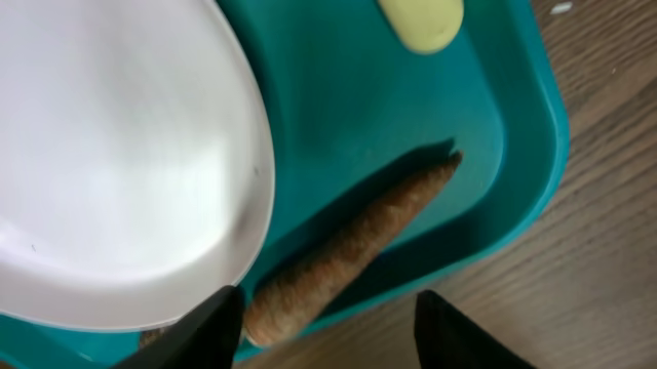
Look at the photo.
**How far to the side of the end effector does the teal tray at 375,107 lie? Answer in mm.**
Right by 18 millimeters.

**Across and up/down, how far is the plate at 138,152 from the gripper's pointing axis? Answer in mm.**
Left by 79 millimeters, up by 24 millimeters.

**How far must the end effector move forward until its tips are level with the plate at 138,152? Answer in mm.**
Approx. 59 millimeters.

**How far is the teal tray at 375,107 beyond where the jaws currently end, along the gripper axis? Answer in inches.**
Approx. 2 inches.

